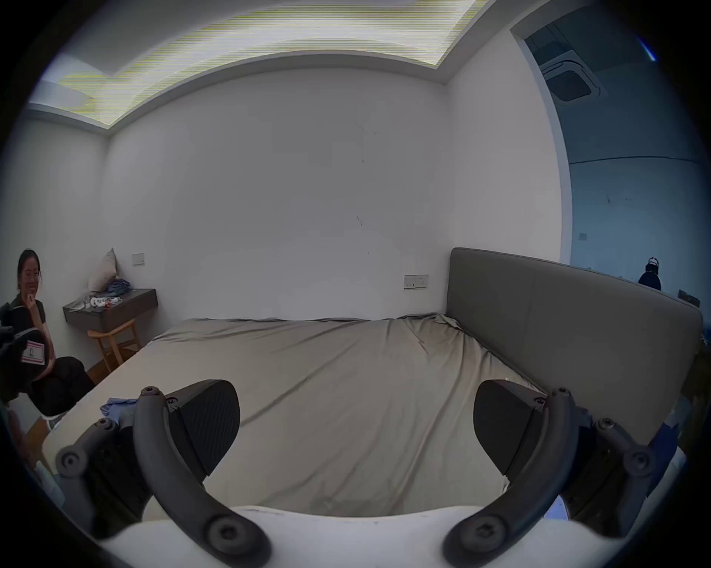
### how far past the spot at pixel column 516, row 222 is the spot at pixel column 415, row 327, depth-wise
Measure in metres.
The camera's distance to the spot at pixel column 415, row 327 is greater than its distance to the spot at pixel column 516, row 222 by 0.47 m.

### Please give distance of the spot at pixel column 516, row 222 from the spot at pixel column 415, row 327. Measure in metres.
As the crow flies, the spot at pixel column 516, row 222 to the spot at pixel column 415, row 327 is 0.85 m.

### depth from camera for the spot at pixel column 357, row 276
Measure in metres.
From the viewpoint of this photo, the spot at pixel column 357, row 276 is 1.35 m away.

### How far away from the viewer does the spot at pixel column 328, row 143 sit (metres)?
The scene depth at the spot at pixel column 328, row 143 is 1.14 m.

